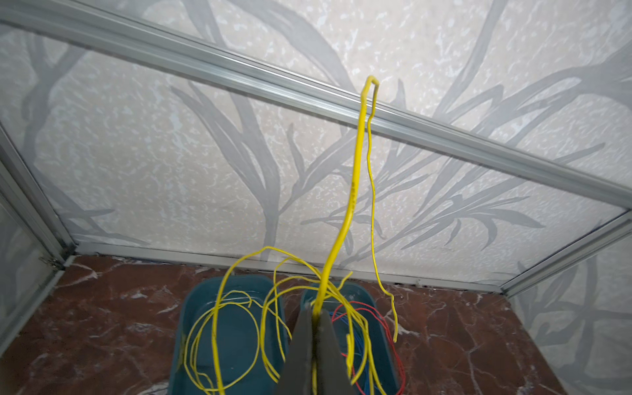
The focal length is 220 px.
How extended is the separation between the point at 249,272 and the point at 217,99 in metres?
0.351

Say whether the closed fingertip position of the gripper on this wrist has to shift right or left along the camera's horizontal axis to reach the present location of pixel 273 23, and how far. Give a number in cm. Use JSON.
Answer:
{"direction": "left", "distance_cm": 4.6}

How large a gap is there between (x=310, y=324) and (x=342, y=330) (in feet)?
1.473

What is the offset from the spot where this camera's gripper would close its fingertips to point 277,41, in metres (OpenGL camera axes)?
(-0.044, 0.223, -0.168)

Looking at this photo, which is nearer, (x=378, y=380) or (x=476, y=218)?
(x=378, y=380)

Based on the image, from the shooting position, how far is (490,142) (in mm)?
349

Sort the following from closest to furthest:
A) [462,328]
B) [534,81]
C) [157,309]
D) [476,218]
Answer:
1. [534,81]
2. [157,309]
3. [476,218]
4. [462,328]

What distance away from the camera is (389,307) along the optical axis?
547 millimetres

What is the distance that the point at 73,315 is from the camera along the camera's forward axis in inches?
14.16

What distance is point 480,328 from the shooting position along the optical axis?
0.591 metres

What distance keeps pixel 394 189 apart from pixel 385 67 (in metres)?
0.214

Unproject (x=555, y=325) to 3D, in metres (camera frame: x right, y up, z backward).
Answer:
(0.691, -0.346, -0.636)

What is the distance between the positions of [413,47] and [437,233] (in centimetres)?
41.1

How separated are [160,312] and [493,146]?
616 millimetres

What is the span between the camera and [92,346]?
34.3cm

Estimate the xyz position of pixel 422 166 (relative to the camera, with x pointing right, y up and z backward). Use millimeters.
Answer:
(196, 52, -405)

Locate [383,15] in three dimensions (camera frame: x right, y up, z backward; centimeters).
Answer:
(8.0, 19.5, -25.5)

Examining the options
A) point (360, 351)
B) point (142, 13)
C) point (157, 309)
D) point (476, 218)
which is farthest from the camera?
point (476, 218)

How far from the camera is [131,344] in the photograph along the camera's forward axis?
1.174ft

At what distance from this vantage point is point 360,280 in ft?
1.919

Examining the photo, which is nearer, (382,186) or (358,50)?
(358,50)

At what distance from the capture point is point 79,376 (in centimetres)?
31.8

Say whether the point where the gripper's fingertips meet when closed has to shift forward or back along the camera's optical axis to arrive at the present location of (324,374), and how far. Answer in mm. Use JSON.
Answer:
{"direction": "back", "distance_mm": 32}

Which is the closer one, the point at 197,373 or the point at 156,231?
the point at 197,373

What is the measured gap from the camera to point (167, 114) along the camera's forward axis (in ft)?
0.998

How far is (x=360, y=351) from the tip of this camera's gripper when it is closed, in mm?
431

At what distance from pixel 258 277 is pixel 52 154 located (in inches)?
14.16
